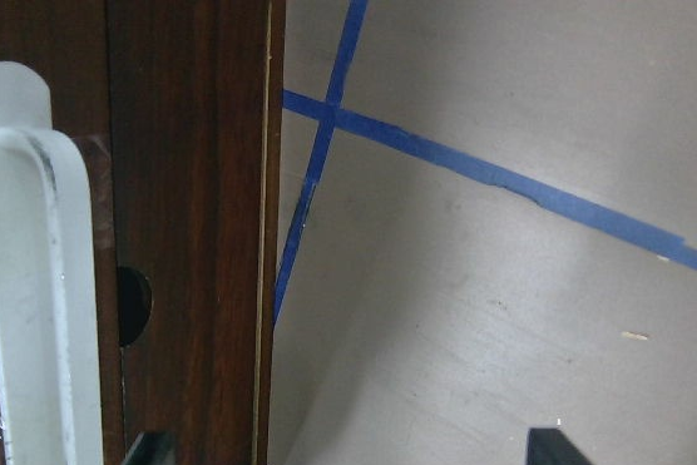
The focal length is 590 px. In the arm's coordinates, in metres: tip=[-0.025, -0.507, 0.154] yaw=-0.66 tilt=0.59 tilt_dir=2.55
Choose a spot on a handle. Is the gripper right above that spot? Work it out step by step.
Handle: at (34, 302)
Where the gripper would land: (509, 315)
Gap right in the image ≈ -0.131 m
Gap up in the image ≈ 0.024 m
Image right, in the arm's axes = (cos(yaw), sin(yaw)) = (cos(-0.66), sin(-0.66)) = (0.790, -0.613)
Image up, in the arm's axes = (-sin(yaw), cos(yaw)) = (0.613, 0.790)
Move = gap right · image right + gap up · image up = -0.131 · (0.790, -0.613) + 0.024 · (0.613, 0.790) = (-0.089, 0.099) m
Goal = tip + move = (-0.025, -0.507) + (-0.089, 0.099) = (-0.114, -0.408) m
Length of the move = √((-0.089)² + 0.099²) = 0.133 m
Lined up (within 0.02 m)? 0.133 ≥ 0.02, so no
